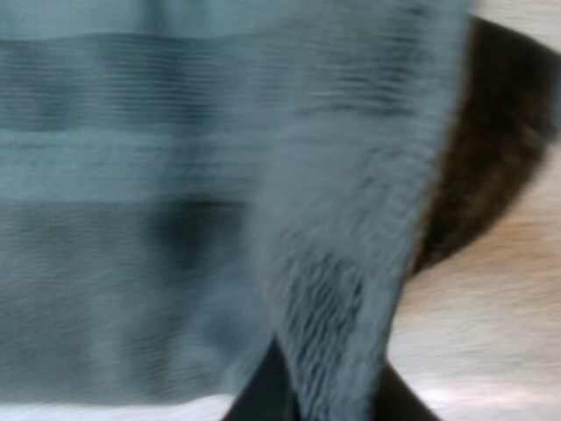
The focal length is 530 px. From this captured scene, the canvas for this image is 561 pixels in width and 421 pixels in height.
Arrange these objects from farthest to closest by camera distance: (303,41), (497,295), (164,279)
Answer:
(497,295) → (164,279) → (303,41)

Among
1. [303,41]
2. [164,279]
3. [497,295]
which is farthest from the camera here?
[497,295]

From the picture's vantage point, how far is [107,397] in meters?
0.17

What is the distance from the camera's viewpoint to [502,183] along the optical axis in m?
0.16

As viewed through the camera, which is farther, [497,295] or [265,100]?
[497,295]

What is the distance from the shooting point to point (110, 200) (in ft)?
0.50

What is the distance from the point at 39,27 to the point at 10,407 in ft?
0.39

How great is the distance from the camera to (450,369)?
217 mm

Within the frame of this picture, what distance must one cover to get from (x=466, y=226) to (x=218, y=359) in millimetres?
86

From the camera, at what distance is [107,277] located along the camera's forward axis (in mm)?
160

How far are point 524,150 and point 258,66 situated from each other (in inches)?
3.13

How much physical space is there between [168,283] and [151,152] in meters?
0.04

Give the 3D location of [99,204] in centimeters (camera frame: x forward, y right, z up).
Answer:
(15.4, -5.4, 0.4)

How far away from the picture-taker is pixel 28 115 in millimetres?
149

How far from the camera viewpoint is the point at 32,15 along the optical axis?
0.14 metres

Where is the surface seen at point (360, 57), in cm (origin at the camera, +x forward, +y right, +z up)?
(13.1, 1.8, 4.0)

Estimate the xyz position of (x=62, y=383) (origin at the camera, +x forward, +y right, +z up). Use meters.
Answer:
(0.169, -0.070, -0.052)

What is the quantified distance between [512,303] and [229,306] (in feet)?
0.38

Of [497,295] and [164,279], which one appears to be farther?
[497,295]

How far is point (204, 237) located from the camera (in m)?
0.16

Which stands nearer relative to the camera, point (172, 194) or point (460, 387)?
point (172, 194)

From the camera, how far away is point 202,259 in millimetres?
160
